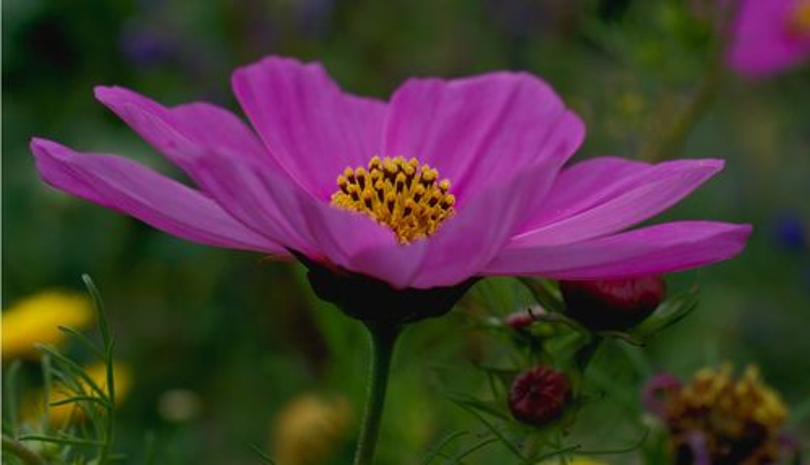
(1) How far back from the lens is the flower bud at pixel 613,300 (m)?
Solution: 0.207 metres
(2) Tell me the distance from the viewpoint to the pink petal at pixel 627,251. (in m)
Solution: 0.191 metres
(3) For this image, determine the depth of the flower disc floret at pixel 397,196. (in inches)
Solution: 9.1 inches
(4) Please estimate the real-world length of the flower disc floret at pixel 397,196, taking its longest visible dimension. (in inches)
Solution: 0.5 inches
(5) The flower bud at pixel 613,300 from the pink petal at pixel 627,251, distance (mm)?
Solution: 17 millimetres
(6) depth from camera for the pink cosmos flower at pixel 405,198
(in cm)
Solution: 23.2 centimetres
